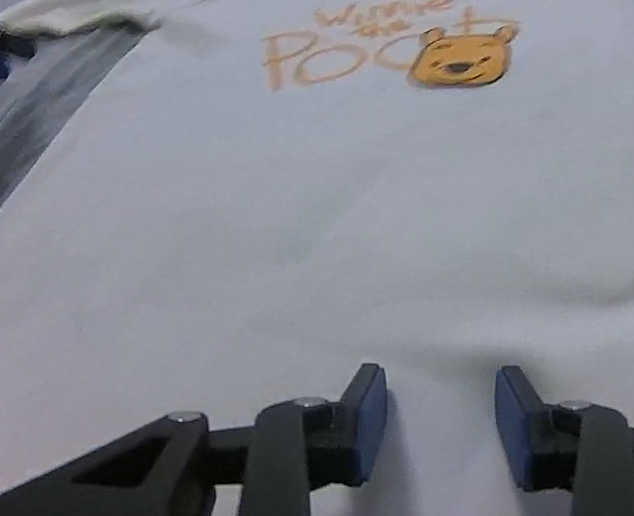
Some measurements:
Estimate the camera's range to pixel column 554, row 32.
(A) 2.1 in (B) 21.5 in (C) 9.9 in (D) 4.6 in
(C) 9.9 in
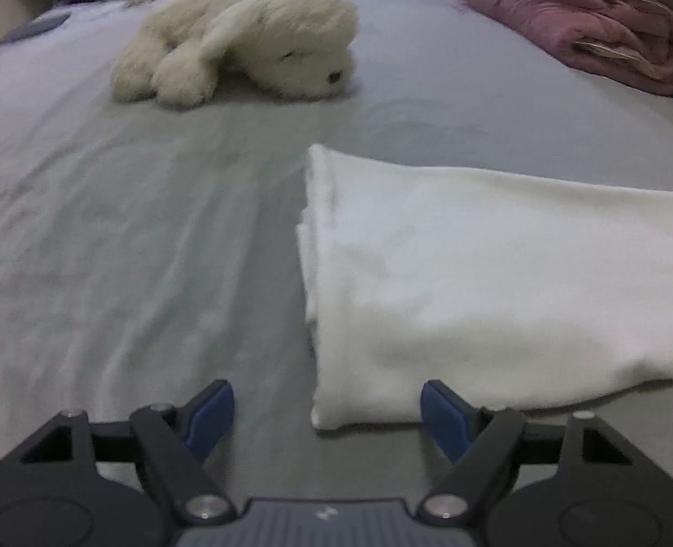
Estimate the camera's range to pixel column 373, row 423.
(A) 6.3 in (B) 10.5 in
(A) 6.3 in
